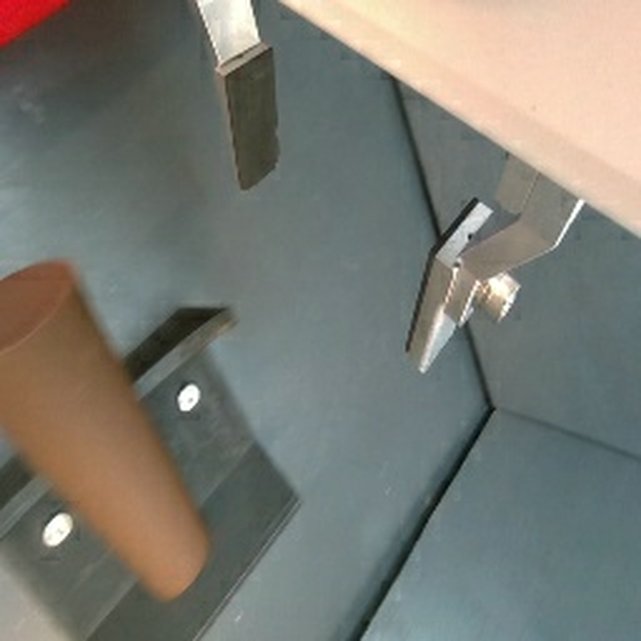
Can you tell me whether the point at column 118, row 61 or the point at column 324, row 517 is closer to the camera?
When the point at column 118, row 61 and the point at column 324, row 517 are compared by distance to the camera, the closer is the point at column 118, row 61.
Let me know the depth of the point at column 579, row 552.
Measured from the camera, the point at column 579, row 552 is 327 mm away.
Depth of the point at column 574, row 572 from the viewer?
The distance between the lens and the point at column 574, row 572 is 320 mm.
